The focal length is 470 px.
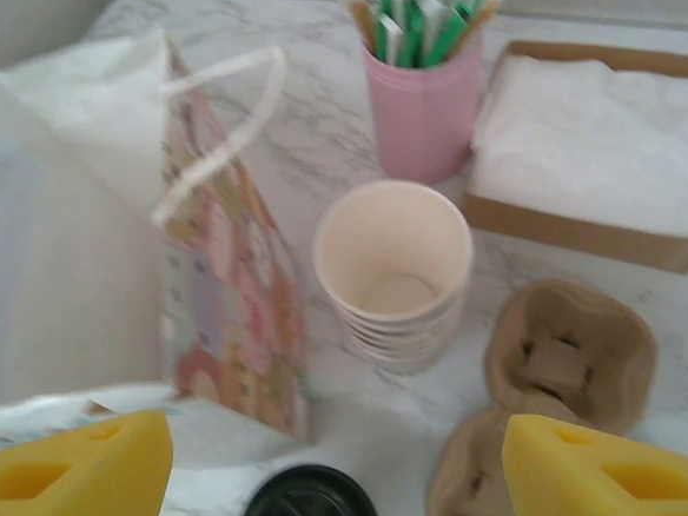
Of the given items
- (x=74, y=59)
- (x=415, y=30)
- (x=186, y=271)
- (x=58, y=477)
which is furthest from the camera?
(x=415, y=30)

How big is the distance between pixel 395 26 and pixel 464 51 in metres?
0.071

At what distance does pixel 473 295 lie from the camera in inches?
17.34

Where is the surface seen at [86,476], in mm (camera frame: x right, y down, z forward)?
(-37, 31, 65)

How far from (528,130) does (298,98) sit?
11.37 inches

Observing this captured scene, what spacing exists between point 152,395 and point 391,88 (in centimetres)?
31.5

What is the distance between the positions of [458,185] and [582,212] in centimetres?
12.9

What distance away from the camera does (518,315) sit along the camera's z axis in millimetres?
354

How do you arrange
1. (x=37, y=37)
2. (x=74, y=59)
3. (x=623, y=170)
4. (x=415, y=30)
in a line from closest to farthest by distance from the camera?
(x=74, y=59) < (x=415, y=30) < (x=623, y=170) < (x=37, y=37)

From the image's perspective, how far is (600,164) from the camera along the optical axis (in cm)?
42.8

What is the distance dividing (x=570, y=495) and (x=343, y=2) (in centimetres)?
36.0

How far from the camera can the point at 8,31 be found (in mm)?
692

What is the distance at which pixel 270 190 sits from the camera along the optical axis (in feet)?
1.763

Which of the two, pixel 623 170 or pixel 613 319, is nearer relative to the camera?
pixel 613 319

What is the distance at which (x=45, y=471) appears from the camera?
0.070 meters

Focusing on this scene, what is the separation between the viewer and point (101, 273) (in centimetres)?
33.2

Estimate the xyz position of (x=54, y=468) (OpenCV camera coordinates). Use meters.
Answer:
(-0.044, 0.032, 0.070)

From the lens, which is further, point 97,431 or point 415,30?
point 415,30

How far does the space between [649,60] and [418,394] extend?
406 millimetres

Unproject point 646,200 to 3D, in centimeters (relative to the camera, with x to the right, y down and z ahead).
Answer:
(26.1, -4.9, 40.4)

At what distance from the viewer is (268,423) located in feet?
0.906

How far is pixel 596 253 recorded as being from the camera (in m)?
0.433

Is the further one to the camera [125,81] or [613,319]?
[613,319]
